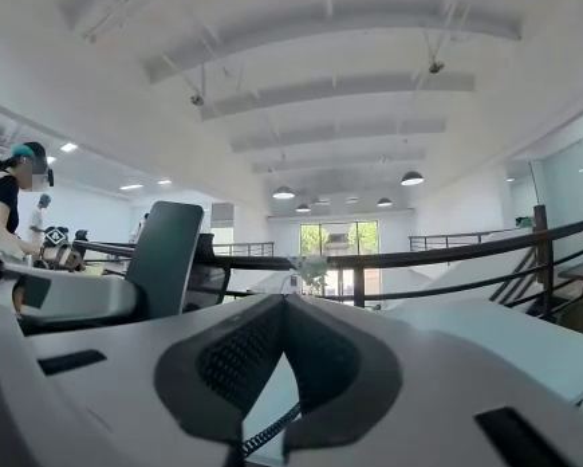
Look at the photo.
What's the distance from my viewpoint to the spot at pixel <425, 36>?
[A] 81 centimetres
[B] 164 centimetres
[B]
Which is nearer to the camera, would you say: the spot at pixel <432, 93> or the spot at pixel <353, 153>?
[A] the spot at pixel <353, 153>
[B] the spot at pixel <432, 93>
[B]
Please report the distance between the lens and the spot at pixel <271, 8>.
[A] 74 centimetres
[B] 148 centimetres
[B]
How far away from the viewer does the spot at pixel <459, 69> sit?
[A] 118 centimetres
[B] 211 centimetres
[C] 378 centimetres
[B]
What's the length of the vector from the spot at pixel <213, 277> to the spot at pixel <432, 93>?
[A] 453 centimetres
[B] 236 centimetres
[A]
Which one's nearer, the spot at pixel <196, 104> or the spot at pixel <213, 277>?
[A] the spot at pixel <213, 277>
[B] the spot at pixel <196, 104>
[A]
